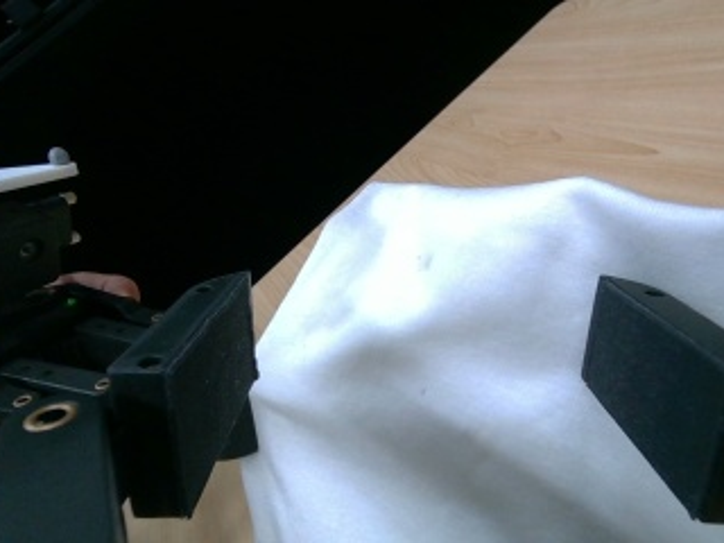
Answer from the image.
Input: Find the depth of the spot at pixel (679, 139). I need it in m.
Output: I'd say 0.275 metres.
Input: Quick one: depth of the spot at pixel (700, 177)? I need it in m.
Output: Roughly 0.248 metres from the viewpoint.
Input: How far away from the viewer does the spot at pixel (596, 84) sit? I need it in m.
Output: About 0.358 metres.
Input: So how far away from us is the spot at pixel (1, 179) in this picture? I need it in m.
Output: Somewhere near 0.186 metres.
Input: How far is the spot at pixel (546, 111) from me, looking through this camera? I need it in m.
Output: It's roughly 0.372 metres from the lens.
